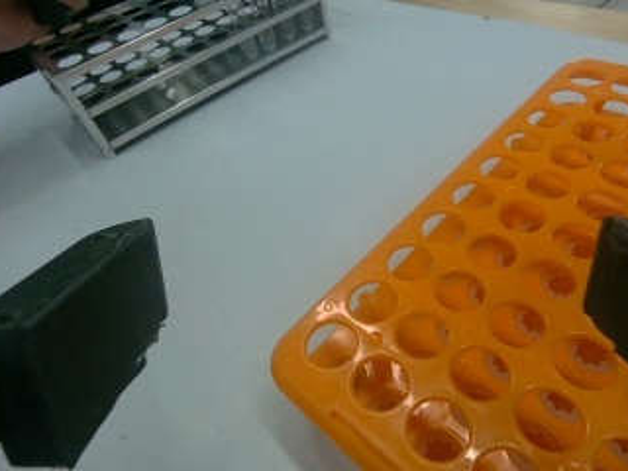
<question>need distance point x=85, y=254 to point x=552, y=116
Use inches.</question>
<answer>~8.6 inches</answer>
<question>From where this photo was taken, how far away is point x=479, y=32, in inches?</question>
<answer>~14.9 inches</answer>
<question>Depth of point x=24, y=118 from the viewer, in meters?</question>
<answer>~0.445 meters</answer>
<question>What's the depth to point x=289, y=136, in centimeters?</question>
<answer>~32.9 centimeters</answer>
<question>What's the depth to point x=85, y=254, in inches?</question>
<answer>~2.9 inches</answer>
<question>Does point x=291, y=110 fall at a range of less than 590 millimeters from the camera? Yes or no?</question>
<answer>Yes</answer>
